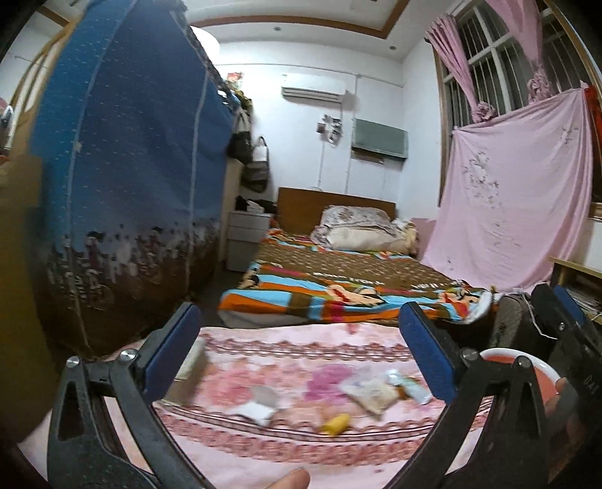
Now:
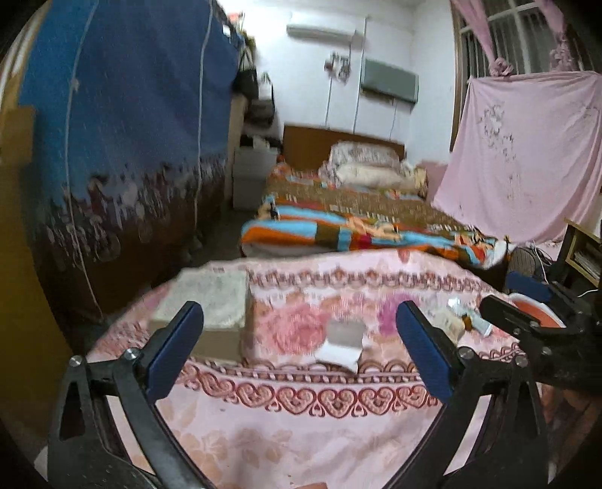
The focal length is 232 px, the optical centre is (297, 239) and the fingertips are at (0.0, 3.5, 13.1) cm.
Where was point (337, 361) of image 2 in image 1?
[252, 416]
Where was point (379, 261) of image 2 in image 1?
[324, 335]
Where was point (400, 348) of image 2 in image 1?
[313, 413]
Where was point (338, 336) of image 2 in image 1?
[258, 397]
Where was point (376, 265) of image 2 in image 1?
[321, 338]
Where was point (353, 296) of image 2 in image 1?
[289, 365]
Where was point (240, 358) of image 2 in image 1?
[181, 402]
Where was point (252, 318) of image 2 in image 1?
[200, 375]
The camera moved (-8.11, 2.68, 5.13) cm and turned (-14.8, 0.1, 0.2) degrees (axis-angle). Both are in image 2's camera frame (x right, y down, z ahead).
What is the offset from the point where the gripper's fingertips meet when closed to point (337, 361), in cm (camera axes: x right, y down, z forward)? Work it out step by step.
Match in image 1: (252, 416)
Lens distortion: too large to triangulate
Depth ≈ 17.3 cm
Right of the camera ≈ 3.4 cm
Down from the camera ≈ 10.2 cm
From the fingertips = (right, down, depth) - fingertips = (3.4, 10.2, 17.3) - (0.0, 3.5, 13.1) = (3.4, 6.7, 4.2) cm
Between the fingers? no
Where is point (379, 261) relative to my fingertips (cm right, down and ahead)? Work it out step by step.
Match in image 1: (324, 335)
Lens distortion: small
Corrected for the turn = (324, 335) rotated by (14.8, -0.1, -0.2) degrees = (322, 270)
Parallax in x = 322 - 379 = -57 px
Pixels from centre = 322 - 297 = 25 px
Depth = (focal length * move right - pixels from centre * move ahead) / parallax = (232 * (-8.11) - 25 * 5.13) / (-57) = (-1881.52 - 128.25) / (-57) = -2009.77 / (-57) = 35.3 cm
Right of the camera ≈ 13.1 cm
Down from the camera ≈ 3.5 cm
From the fingertips = (right, down, depth) - fingertips = (13.1, 3.5, 35.3) - (0.0, 3.5, 13.1) = (13.1, 0.0, 22.2) cm
Between the fingers? no
